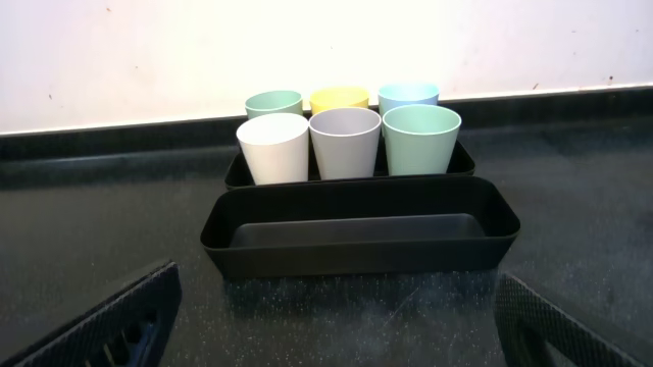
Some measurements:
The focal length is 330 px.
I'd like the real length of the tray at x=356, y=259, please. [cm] 26.8 cm
